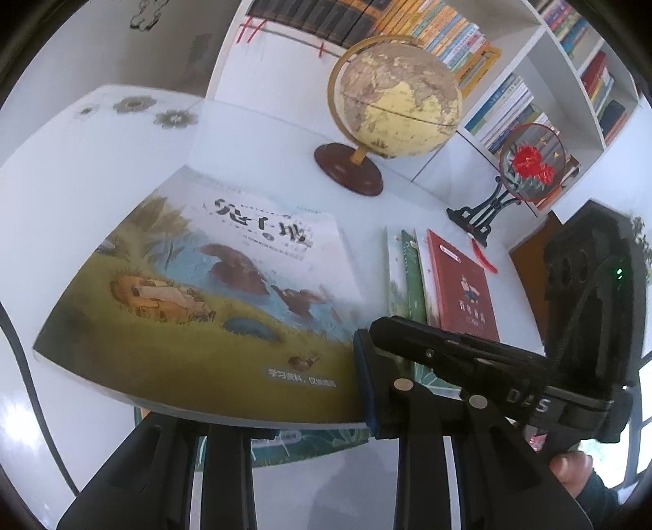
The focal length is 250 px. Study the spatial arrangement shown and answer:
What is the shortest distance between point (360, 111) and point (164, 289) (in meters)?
0.310

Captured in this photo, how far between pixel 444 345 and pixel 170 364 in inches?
4.50

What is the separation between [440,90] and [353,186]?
20.5cm

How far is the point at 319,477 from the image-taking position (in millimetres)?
145

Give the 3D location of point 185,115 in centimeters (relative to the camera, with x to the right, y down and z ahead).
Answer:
(-23.1, -26.0, 31.2)

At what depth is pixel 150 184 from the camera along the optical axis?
0.717 ft

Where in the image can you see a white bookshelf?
(526, 77)

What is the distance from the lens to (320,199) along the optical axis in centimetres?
33.5

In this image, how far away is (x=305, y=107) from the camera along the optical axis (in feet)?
1.345

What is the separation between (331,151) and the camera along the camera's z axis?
39.6 centimetres

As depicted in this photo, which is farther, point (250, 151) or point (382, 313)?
point (250, 151)

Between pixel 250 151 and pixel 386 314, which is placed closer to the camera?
pixel 386 314

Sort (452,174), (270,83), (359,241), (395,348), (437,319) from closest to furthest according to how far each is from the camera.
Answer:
(395,348) < (437,319) < (359,241) < (270,83) < (452,174)

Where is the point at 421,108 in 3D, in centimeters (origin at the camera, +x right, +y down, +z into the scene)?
(11.9, -19.9, 24.2)

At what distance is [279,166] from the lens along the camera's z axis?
13.31 inches

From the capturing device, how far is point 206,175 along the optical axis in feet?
0.866

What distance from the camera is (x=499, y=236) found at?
68.2 centimetres

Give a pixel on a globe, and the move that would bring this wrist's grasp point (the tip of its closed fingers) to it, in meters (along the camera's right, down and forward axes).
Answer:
(398, 100), offset (0.091, -0.241, 0.110)

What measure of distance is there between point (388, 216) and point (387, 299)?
168mm
